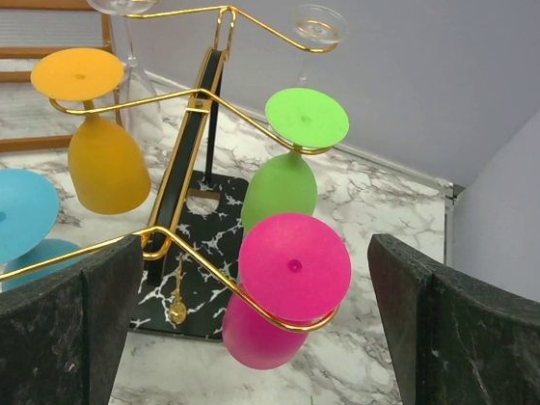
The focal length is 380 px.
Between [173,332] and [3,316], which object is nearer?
[3,316]

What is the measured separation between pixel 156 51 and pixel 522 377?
791 mm

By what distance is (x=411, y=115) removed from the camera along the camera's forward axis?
0.68 metres

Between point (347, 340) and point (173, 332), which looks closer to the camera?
point (173, 332)

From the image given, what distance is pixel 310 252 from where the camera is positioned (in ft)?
0.85

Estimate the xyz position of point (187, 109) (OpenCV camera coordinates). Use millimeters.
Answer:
(-72, -82, 331)

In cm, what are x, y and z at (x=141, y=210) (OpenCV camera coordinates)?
(-19.8, 1.2, 58.7)

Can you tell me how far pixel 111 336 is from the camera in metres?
0.12

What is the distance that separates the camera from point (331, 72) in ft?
2.17

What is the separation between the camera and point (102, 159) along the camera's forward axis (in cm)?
39.0

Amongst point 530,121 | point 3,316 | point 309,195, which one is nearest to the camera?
point 3,316

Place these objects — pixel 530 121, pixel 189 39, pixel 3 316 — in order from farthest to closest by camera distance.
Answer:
1. pixel 189 39
2. pixel 530 121
3. pixel 3 316

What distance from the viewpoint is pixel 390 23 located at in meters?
0.57

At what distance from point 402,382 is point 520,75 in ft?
2.03

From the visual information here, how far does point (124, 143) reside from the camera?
401 millimetres

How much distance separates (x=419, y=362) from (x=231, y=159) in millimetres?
601

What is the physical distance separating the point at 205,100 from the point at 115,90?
7.9 centimetres

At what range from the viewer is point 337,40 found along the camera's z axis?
1.343 feet

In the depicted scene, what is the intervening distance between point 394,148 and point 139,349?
0.57 m

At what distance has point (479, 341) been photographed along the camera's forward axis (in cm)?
7.3

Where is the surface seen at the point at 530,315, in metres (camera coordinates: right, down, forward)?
(0.047, 0.020, 0.067)

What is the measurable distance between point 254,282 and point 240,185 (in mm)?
393

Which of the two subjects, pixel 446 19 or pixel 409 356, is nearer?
pixel 409 356
